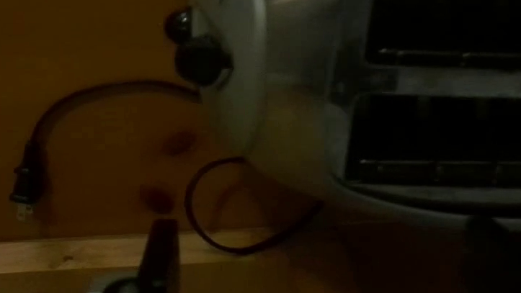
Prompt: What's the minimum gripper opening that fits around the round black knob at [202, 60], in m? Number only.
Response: 0.022

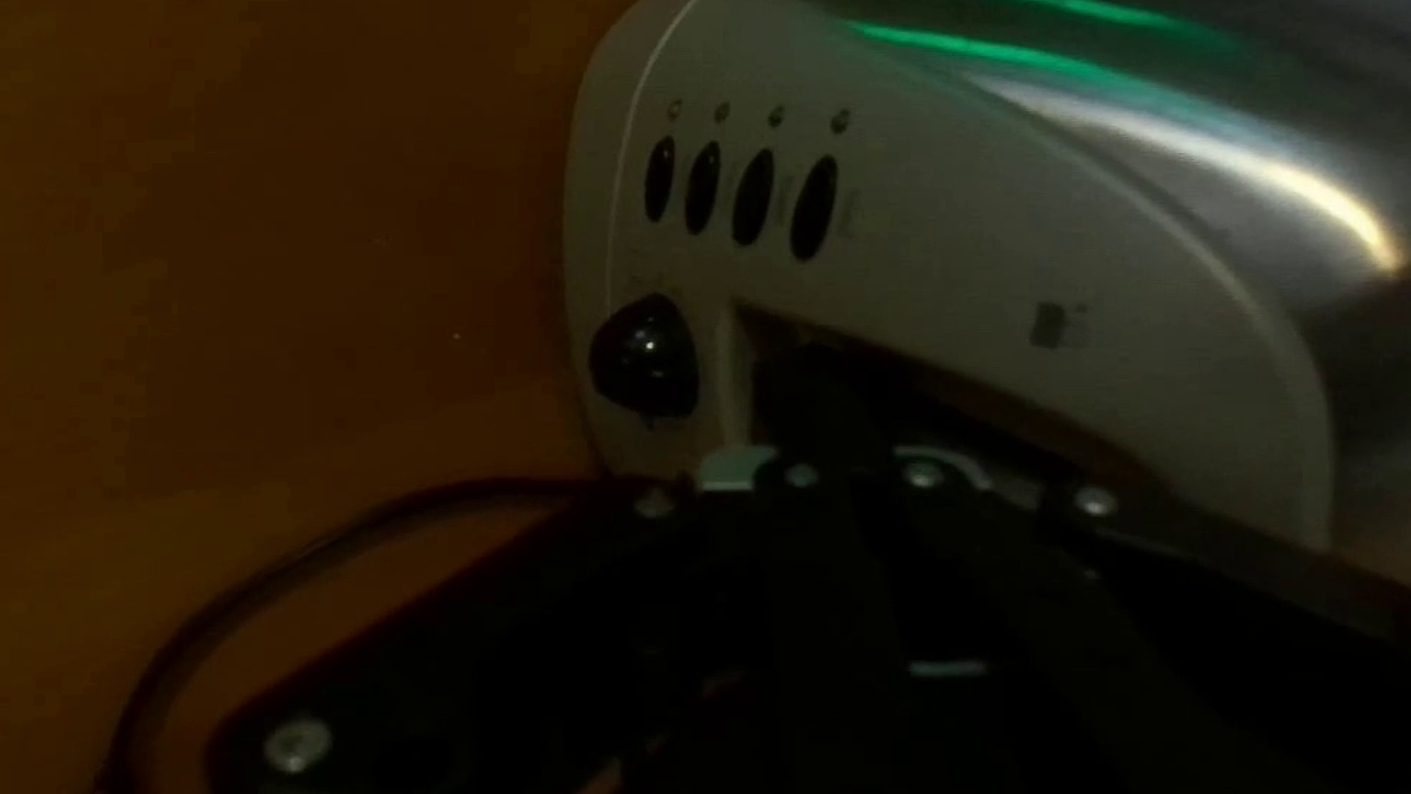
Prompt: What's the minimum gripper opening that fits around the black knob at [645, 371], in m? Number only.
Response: 0.021

